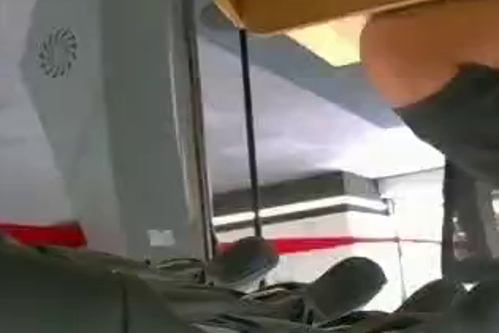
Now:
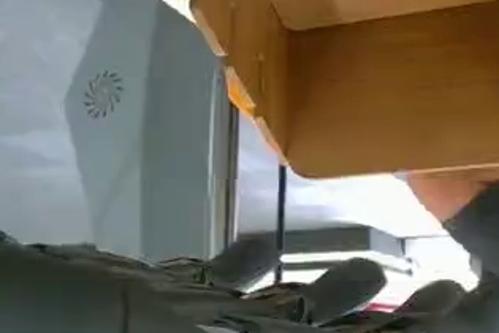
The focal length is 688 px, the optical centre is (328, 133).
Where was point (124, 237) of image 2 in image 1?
[99, 193]
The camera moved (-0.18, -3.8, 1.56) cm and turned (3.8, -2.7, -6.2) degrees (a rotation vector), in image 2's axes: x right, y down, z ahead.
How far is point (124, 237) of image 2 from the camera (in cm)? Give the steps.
Same point in image 1: (99, 193)
Lens distortion: small
Without the rotation = (99, 193) rotated by (-3.8, 2.7, 6.2) degrees = (125, 215)
Shift in y = 215 - 237 = -22 px
Pixels from centre = 215 - 133 = 82 px
Depth = (focal length × move down - pixels from centre × move ahead) / shift = (688 × (-3.8) - 82 × 1.56) / (-22) = (-2614.4 - 127.92) / (-22) = -2742.32 / (-22) = 124.7 cm
